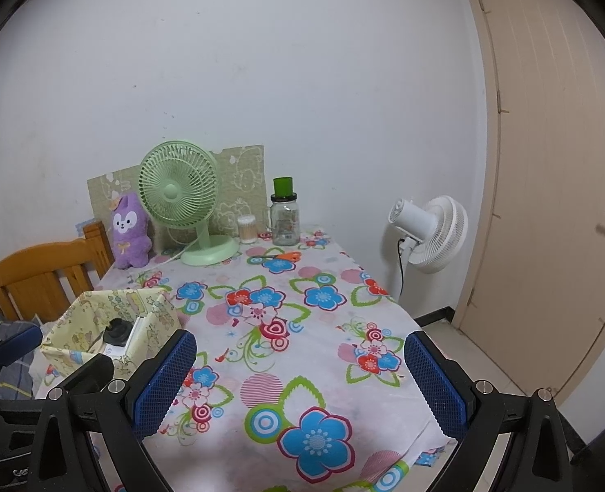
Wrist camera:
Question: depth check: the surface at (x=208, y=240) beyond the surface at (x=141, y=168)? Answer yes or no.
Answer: yes

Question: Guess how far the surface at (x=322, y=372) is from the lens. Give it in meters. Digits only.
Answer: 0.311

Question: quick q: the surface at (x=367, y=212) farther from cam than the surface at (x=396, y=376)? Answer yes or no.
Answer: yes

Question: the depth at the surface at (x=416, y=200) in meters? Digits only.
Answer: 0.952

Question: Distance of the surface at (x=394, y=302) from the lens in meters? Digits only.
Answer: 0.448

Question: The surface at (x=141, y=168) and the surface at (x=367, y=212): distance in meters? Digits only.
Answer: 0.752

